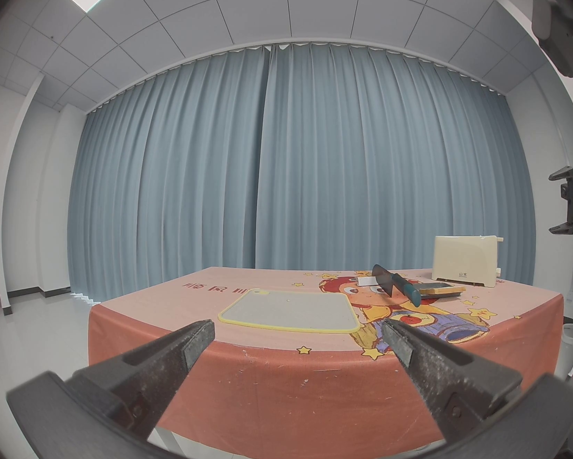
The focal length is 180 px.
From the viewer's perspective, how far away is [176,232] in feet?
4.508

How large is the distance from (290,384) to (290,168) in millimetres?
1275

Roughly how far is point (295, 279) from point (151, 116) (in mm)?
2135

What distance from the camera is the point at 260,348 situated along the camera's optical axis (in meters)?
0.214

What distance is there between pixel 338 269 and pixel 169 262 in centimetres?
136.8

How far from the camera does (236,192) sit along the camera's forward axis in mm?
1310

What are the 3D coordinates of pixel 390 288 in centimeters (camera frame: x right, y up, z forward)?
(25.2, -14.1, 38.6)

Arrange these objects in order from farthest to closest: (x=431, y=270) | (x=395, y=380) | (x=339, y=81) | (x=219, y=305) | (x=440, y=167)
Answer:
(x=339, y=81) → (x=440, y=167) → (x=431, y=270) → (x=219, y=305) → (x=395, y=380)

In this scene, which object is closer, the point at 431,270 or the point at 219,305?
the point at 219,305

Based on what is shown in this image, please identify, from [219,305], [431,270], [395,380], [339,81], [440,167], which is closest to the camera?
[395,380]

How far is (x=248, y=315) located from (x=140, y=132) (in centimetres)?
218.8

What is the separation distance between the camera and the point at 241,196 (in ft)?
4.278

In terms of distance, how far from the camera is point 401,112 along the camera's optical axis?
1.247 m

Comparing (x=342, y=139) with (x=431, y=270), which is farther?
(x=342, y=139)

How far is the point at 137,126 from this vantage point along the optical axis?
1.454 metres

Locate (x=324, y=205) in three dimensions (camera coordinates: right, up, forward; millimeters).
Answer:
(273, 173, 1267)

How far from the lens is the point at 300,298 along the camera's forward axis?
16.20 inches

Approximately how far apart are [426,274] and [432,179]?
1.076m

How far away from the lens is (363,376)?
0.569 ft

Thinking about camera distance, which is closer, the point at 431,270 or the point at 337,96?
the point at 431,270

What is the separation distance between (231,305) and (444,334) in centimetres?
39.9

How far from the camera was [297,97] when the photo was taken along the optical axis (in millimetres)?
1331

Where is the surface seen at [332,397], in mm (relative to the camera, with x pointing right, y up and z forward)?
(59, -216, 174)
